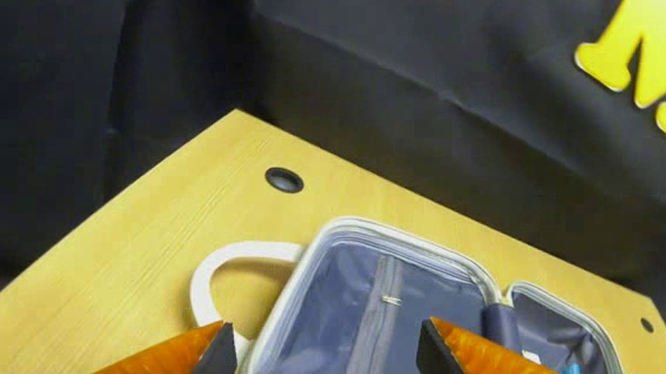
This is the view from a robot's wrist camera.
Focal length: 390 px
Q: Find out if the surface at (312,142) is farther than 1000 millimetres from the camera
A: nope
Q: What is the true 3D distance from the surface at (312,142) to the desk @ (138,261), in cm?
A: 38.9 centimetres
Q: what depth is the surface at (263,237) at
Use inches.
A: 15.2 inches
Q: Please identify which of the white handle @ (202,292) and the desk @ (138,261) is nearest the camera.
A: the white handle
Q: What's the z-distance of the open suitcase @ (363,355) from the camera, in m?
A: 0.255 metres
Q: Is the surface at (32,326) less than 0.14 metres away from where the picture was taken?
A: nope
